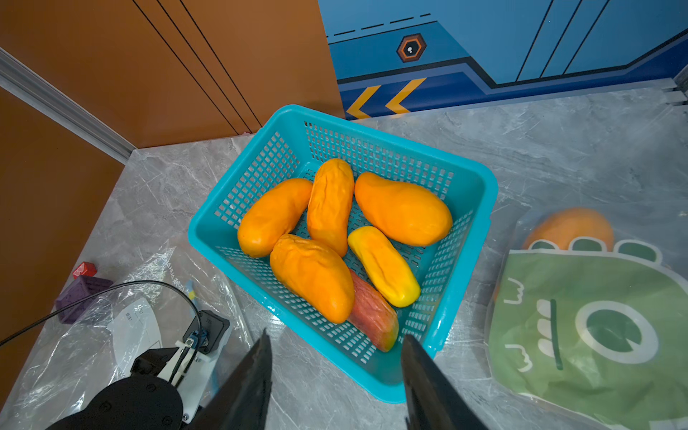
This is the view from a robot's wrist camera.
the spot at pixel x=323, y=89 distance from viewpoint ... 478 mm
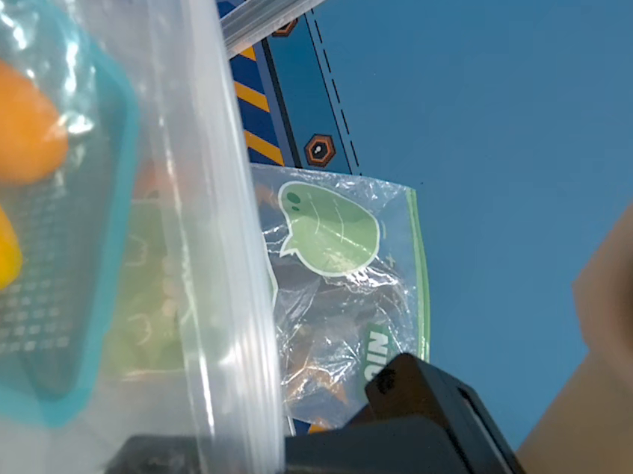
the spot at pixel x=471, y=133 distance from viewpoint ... 687 mm
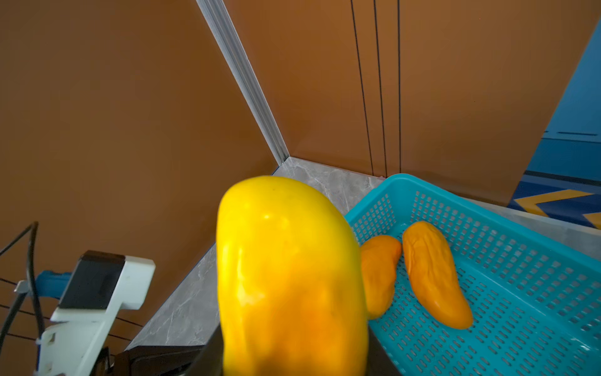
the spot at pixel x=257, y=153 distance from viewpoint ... 716 mm
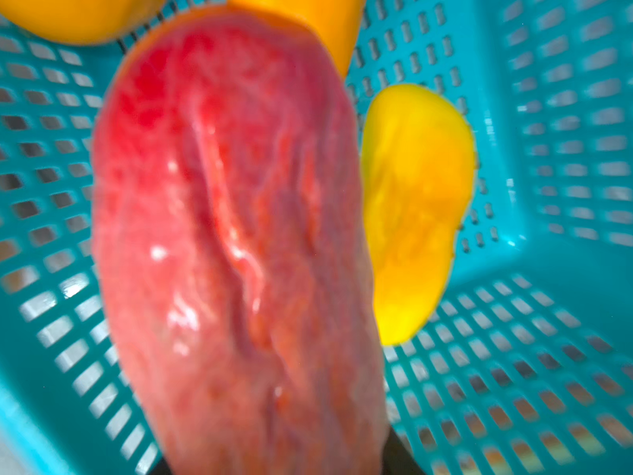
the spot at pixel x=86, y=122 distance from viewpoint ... 122 mm
